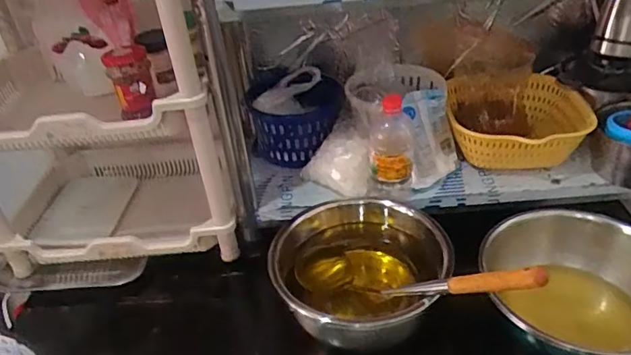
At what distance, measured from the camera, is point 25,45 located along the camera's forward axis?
0.898 meters

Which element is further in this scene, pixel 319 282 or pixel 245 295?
pixel 245 295

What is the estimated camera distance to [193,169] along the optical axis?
3.684ft

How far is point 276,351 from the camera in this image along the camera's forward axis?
2.587ft

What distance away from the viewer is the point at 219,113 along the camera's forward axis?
2.599ft

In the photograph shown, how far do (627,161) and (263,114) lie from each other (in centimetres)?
59.0

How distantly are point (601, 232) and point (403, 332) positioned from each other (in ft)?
1.106

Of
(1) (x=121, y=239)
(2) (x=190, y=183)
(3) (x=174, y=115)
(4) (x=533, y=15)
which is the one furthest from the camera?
(2) (x=190, y=183)

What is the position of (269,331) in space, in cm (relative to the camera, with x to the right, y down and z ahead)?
(-7.3, 24.3, 81.6)

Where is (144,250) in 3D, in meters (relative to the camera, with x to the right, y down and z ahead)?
(-0.289, 0.123, 0.874)

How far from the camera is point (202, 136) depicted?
78.0 cm

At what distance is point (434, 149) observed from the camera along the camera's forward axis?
87.2 cm

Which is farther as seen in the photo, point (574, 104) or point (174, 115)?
point (574, 104)

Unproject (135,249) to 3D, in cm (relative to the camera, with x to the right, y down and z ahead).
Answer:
(-30.6, 12.2, 87.6)

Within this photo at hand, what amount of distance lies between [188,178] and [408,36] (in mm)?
541

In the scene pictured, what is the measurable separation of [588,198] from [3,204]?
965 millimetres

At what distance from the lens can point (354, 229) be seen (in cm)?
84.7

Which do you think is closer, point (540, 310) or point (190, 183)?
point (540, 310)

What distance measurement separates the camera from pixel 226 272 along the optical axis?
2.930 feet

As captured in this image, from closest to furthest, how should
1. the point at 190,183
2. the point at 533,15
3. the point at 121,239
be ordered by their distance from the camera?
the point at 121,239 < the point at 533,15 < the point at 190,183

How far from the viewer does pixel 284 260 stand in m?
0.871

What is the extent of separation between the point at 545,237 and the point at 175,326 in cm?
58.9

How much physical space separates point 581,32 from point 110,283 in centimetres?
101.5
